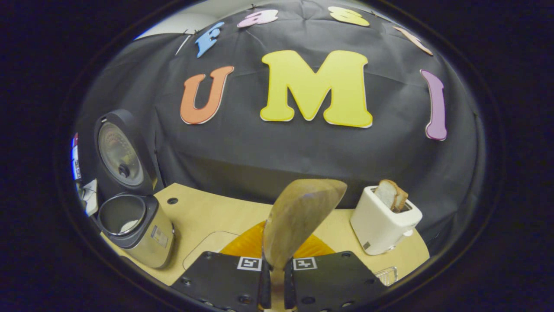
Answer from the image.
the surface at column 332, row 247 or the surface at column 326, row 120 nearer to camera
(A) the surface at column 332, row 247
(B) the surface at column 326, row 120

A

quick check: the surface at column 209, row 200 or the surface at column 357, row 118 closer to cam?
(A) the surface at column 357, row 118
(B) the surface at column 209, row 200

A

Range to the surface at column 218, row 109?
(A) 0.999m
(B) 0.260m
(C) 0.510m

C

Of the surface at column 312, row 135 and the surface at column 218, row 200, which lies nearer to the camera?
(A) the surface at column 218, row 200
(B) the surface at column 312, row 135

B

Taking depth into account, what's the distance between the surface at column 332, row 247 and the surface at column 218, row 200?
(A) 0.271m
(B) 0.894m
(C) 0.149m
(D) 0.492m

D

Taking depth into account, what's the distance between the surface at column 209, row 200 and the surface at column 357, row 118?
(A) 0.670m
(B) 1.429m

A

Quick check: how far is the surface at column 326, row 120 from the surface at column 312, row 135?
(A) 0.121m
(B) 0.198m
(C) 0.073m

C

